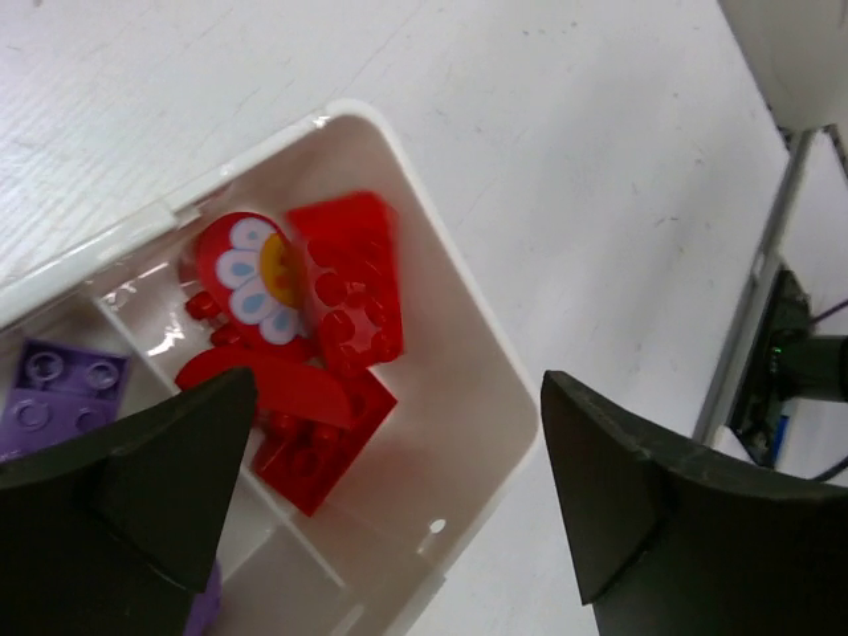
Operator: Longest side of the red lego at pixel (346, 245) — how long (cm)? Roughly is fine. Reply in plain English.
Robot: In the real world, the longest dimension of the red lego at pixel (346, 245) is about 6 cm.
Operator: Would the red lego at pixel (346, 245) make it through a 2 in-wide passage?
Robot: yep
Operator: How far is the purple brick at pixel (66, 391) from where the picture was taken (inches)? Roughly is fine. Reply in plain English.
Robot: Along the camera's viewing axis, the purple brick at pixel (66, 391) is 7 in out.
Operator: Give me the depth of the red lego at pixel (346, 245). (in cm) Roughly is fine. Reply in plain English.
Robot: Along the camera's viewing axis, the red lego at pixel (346, 245) is 18 cm out.
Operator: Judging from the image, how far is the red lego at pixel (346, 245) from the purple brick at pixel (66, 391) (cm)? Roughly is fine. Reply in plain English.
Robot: The vector from the red lego at pixel (346, 245) to the purple brick at pixel (66, 391) has a length of 10 cm.
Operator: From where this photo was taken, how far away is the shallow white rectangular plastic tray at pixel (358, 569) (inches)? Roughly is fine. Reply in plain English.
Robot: The depth of the shallow white rectangular plastic tray at pixel (358, 569) is 7 in.
